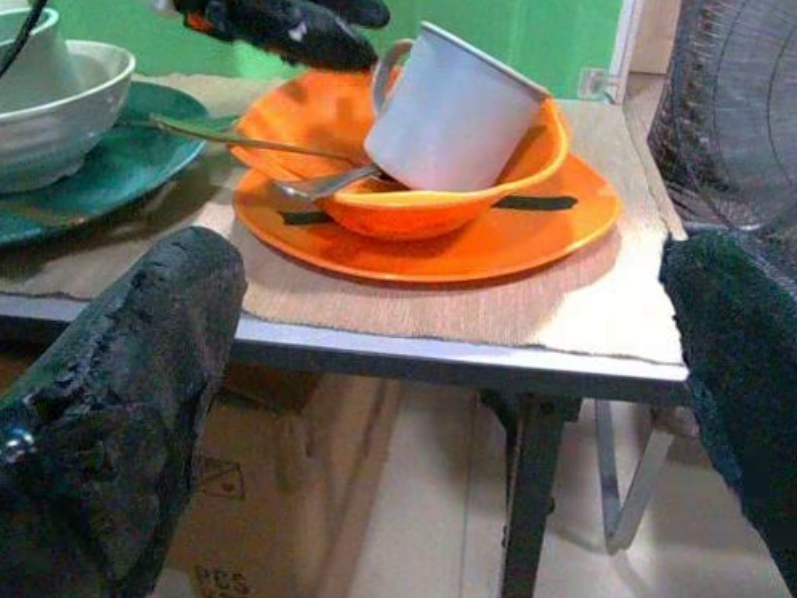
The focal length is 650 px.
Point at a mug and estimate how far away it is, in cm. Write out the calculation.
Position in the image: (459, 111)
Edges: (401, 182), (480, 52)
Span in pixels = sqrt((480 - 401)^2 + (182 - 52)^2) = 152 px
Physical span ≈ 8.2 cm
Distance = focal length * physical span / span in pixels = 650 * 8.2 / 152 = 35.1 cm
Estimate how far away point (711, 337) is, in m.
0.085
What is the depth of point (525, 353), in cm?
29.5
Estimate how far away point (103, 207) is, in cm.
35.1
